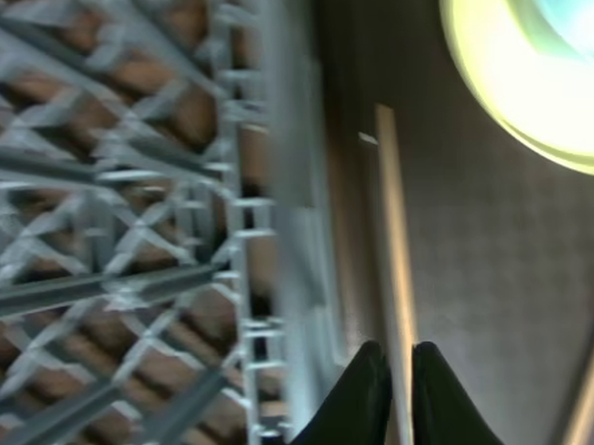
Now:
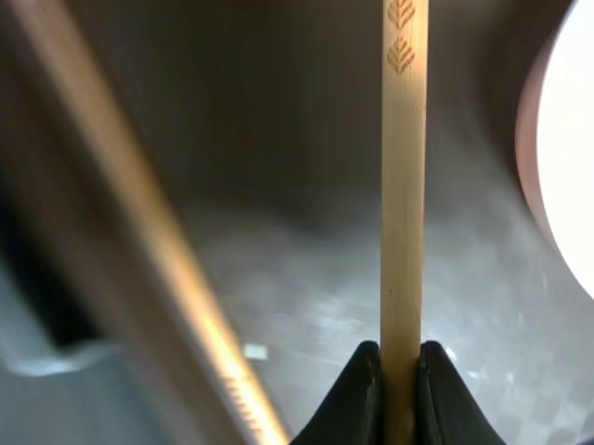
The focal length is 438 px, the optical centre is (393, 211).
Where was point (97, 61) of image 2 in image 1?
[400, 187]
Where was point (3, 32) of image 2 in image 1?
[357, 158]
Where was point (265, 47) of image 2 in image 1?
[494, 206]
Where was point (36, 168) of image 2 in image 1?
[344, 237]
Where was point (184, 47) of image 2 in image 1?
[450, 193]
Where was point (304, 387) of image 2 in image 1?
hidden
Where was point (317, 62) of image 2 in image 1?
[521, 223]
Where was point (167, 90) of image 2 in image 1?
[432, 214]
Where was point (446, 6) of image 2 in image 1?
out of view
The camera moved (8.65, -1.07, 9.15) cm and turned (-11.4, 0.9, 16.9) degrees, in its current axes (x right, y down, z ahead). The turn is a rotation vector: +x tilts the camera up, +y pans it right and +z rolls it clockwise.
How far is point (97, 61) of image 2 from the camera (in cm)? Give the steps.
Match in image 1: (400, 187)
Lens distortion: small
Corrected for the turn = (400, 187) rotated by (11.4, -0.9, -16.9) degrees = (373, 99)
Shift in x = 373 - 97 = 276 px
Pixels from centre = 373 - 393 = -20 px
Depth = (focal length · move right - pixels from centre · move ahead) / shift = (438 · 8.65 - (-20) · 9.15) / 276 = (3788.7 - (-183)) / 276 = 3971.7 / 276 = 14.4 cm
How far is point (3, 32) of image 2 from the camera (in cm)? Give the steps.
Match in image 1: (357, 158)
Lens distortion: small
Corrected for the turn = (357, 158) rotated by (11.4, -0.9, -16.9) degrees = (321, 82)
Shift in x = 321 - 3 = 318 px
Pixels from centre = 321 - 393 = -72 px
Depth = (focal length · move right - pixels from centre · move ahead) / shift = (438 · 8.65 - (-72) · 9.15) / 318 = (3788.7 - (-658.8)) / 318 = 4447.5 / 318 = 14.0 cm
